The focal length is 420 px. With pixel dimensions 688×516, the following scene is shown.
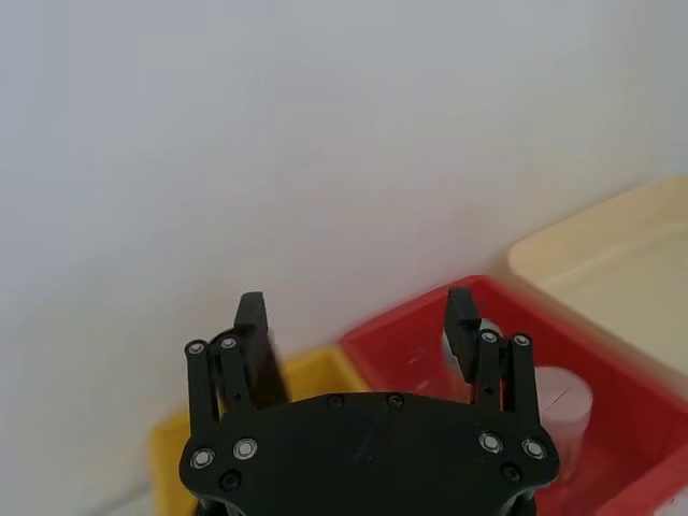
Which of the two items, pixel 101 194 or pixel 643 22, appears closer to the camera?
pixel 101 194

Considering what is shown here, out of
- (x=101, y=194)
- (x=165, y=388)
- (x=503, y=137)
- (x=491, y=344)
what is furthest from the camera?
(x=503, y=137)

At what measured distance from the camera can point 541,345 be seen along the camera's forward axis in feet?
1.299

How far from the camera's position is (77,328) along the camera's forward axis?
0.301 metres

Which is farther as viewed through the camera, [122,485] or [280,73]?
[122,485]

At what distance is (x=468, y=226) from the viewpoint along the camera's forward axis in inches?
18.11

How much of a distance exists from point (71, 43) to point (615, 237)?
614 millimetres

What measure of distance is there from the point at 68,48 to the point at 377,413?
0.855 feet

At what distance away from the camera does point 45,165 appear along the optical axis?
251 mm

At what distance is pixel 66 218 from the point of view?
0.875ft

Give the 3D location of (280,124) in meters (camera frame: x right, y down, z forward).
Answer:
(-0.047, -0.101, 0.315)

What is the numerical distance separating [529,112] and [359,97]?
0.214 meters

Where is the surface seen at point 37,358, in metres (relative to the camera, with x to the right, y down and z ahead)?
(-0.218, 0.071, 0.299)

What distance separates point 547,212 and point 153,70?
1.493 ft

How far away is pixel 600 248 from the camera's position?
55.3 cm

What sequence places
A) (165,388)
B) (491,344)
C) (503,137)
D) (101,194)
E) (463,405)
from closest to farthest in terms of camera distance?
(463,405)
(491,344)
(101,194)
(165,388)
(503,137)

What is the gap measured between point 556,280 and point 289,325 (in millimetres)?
351

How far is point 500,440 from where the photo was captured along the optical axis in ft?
0.341

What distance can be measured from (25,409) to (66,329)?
74 millimetres

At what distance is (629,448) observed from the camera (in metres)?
0.338

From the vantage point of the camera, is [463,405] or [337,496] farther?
[463,405]

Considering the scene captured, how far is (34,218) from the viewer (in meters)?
0.259

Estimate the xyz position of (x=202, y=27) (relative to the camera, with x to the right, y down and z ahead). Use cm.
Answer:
(-8.9, -14.7, 26.5)
